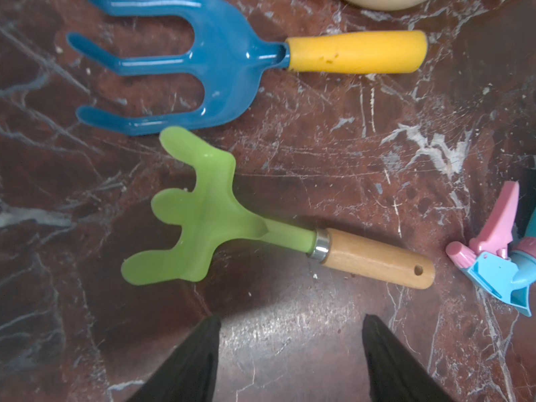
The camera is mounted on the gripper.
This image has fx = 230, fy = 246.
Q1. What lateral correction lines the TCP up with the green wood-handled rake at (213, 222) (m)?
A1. About 0.043 m left.

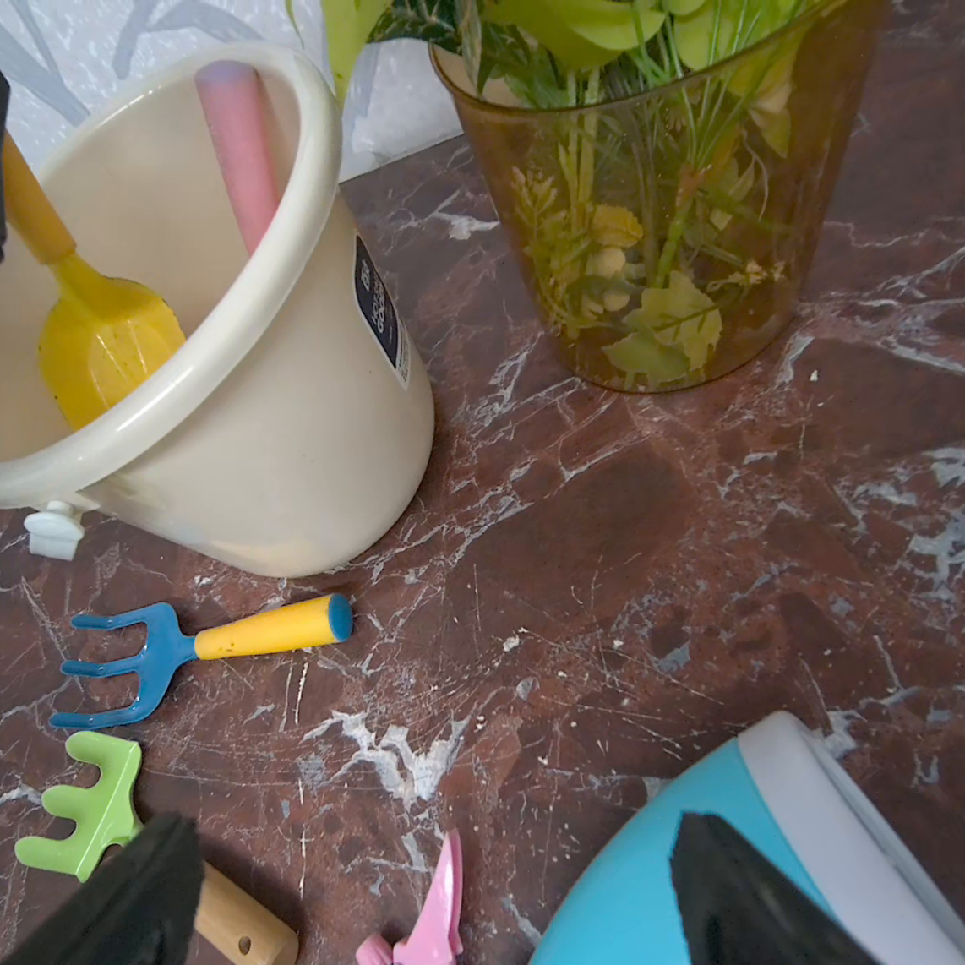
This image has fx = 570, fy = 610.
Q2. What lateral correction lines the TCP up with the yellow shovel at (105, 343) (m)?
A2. About 0.149 m left.

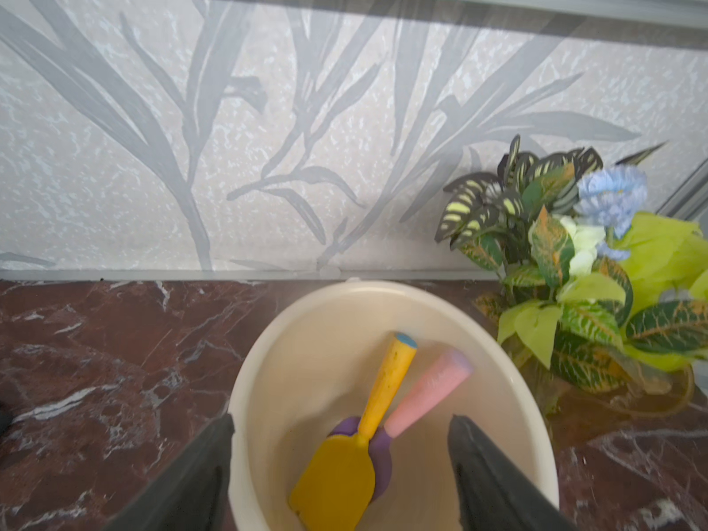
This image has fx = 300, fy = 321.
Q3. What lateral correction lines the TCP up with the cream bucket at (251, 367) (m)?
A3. About 0.063 m left.

